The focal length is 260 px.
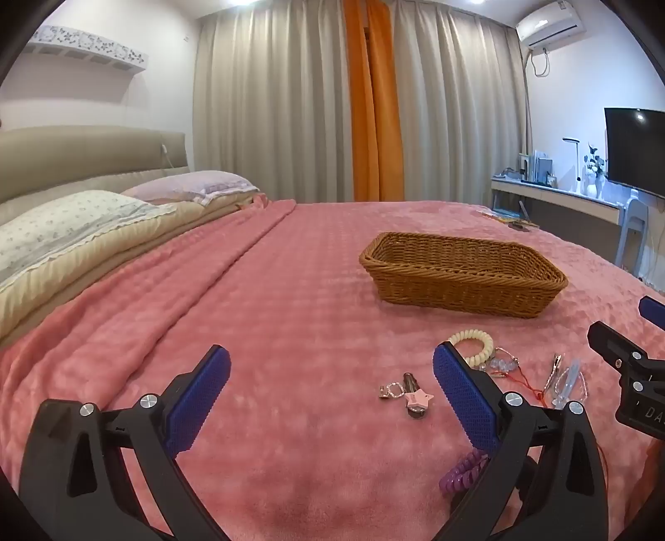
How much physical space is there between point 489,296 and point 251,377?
28.2 centimetres

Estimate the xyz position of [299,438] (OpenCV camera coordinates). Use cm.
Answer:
(-2.4, 11.7, 15.6)

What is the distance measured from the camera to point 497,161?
71.21 inches

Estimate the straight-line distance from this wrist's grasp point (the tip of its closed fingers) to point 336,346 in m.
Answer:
0.133

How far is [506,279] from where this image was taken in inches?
9.56

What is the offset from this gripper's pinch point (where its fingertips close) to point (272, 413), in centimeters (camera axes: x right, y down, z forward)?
(-4.7, 7.4, 4.8)

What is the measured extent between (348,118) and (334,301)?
74.27 inches

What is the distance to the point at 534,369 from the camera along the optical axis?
0.602 feet

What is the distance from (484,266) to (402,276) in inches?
8.36

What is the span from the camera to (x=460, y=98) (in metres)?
1.643

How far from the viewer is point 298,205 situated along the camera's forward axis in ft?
4.522

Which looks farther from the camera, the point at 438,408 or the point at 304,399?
the point at 304,399

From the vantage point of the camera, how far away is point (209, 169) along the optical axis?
1944 millimetres

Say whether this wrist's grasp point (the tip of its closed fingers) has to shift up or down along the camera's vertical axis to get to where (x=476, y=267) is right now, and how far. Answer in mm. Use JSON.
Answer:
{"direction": "up", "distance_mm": 48}

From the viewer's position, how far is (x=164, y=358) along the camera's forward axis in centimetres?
23.0

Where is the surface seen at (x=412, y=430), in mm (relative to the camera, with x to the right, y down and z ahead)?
(58, 113, 156)

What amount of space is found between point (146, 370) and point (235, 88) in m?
2.322

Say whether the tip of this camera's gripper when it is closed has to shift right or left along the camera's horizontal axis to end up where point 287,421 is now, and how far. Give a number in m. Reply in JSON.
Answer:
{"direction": "left", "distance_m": 0.034}

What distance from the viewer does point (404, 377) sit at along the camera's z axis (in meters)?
0.210

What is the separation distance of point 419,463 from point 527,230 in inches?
38.55

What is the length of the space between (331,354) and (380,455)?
12.0cm

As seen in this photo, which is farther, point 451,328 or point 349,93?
point 349,93

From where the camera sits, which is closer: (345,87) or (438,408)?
(438,408)

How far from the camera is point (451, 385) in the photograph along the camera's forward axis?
0.283 feet

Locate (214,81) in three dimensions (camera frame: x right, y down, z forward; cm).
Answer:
(-105.2, -172.8, 160.6)

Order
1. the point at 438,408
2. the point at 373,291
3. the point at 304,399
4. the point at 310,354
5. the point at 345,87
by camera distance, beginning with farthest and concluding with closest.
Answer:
1. the point at 345,87
2. the point at 373,291
3. the point at 310,354
4. the point at 304,399
5. the point at 438,408

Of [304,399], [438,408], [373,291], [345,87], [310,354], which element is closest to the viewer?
[438,408]
